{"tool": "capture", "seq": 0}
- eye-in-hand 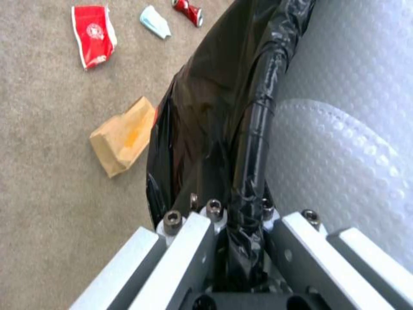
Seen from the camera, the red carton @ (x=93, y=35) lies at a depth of 57.7 centimetres.
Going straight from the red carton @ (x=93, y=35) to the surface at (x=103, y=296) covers 64.7 centimetres.
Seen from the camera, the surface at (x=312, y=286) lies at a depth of 7.2 centimetres.
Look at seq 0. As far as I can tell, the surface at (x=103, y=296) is 6.0 centimetres from the camera.
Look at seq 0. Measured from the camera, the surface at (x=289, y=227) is 8.1 centimetres away.
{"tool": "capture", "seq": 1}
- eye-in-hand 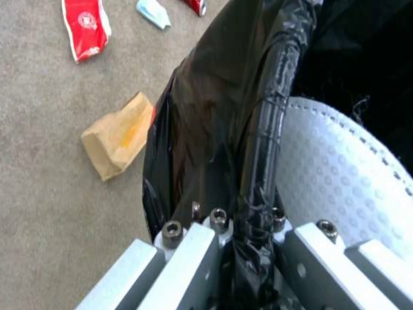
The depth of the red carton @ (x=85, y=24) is 59.0 centimetres.
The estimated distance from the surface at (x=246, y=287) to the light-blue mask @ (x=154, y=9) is 81.1 centimetres.
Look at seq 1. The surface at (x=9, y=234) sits 40.8 centimetres from the camera.
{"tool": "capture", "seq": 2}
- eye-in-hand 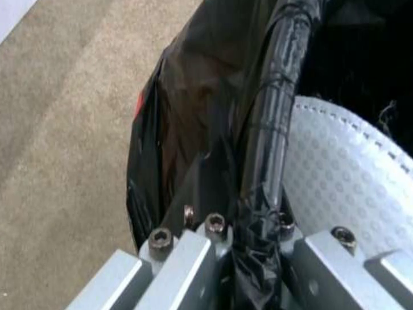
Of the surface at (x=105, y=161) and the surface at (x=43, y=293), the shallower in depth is the surface at (x=43, y=293).
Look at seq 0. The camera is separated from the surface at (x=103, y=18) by 60.1 centimetres.
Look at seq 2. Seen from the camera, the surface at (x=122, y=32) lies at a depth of 60.2 centimetres.
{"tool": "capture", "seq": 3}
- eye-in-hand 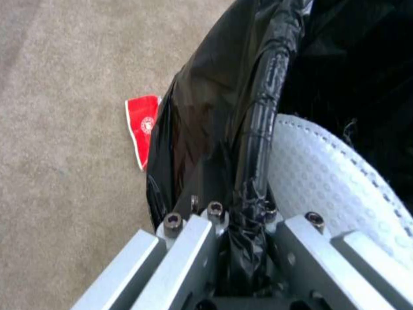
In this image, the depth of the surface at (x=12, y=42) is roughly 56.5 centimetres.
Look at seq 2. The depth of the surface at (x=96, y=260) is 41.6 centimetres.
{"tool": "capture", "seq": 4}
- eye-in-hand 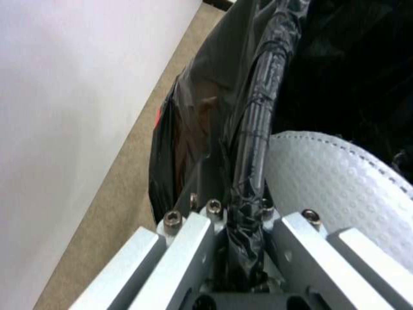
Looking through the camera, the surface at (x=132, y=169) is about 62.0 centimetres away.
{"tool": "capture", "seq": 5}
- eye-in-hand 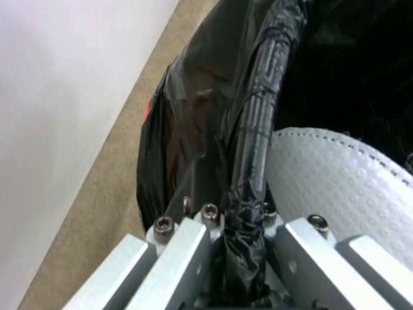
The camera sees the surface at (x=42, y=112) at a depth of 35.1 centimetres.
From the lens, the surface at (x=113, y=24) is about 51.6 centimetres away.
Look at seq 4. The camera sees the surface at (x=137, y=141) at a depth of 67.0 centimetres.
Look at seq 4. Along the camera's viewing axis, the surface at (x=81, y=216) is 48.4 centimetres out.
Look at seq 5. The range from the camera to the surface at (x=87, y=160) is 52.7 centimetres.
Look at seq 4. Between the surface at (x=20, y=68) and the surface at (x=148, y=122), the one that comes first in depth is the surface at (x=20, y=68).
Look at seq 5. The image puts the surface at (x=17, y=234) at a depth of 35.3 centimetres.
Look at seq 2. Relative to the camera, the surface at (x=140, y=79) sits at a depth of 57.3 centimetres.
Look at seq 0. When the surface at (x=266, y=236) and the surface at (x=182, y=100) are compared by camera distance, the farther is the surface at (x=182, y=100).
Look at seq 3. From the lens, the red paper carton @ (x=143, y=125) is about 57.3 centimetres away.
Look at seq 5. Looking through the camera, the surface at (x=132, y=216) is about 55.8 centimetres away.
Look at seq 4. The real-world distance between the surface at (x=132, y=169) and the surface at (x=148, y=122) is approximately 15.0 centimetres.
